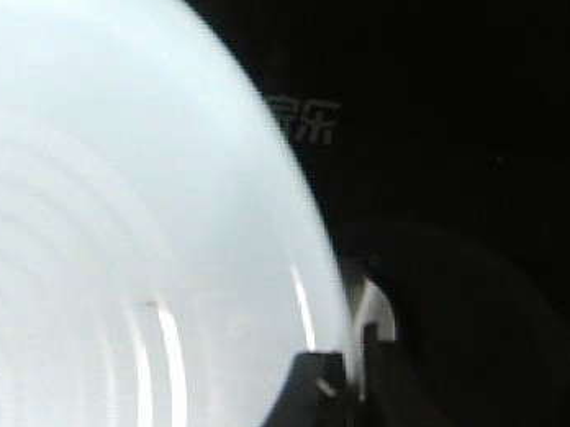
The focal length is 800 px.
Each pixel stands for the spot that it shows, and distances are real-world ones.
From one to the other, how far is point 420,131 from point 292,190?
12.6 cm

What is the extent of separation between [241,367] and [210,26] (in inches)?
7.02

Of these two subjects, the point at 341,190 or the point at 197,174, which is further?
the point at 341,190

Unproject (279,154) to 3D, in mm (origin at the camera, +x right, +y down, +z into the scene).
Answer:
(-1, -9, 128)

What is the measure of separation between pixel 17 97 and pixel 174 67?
0.119 feet

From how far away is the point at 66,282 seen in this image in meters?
0.154

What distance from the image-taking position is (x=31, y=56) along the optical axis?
15.3 centimetres

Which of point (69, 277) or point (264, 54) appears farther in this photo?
point (264, 54)

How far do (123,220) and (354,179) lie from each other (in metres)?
0.115

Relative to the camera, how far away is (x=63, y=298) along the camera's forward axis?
15.5 centimetres

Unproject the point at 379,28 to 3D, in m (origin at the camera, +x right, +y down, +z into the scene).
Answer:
(0.031, -0.060, 0.259)

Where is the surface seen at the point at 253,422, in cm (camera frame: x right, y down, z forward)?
(-0.5, 3.5, 13.6)

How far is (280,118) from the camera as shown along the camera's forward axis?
10.60 inches

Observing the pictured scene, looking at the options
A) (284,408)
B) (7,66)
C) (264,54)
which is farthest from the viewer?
(264,54)

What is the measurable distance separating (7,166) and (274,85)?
128mm

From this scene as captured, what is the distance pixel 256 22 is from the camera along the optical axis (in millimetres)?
282

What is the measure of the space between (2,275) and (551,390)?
0.460ft

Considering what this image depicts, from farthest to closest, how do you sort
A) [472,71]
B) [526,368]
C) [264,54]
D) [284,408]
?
[264,54] → [472,71] → [526,368] → [284,408]

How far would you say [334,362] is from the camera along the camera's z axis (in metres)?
0.107

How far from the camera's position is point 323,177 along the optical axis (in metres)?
0.257

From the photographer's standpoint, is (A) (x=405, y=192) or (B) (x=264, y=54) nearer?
(A) (x=405, y=192)

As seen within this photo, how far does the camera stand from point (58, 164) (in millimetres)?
155

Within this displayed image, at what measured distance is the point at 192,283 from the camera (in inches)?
5.66
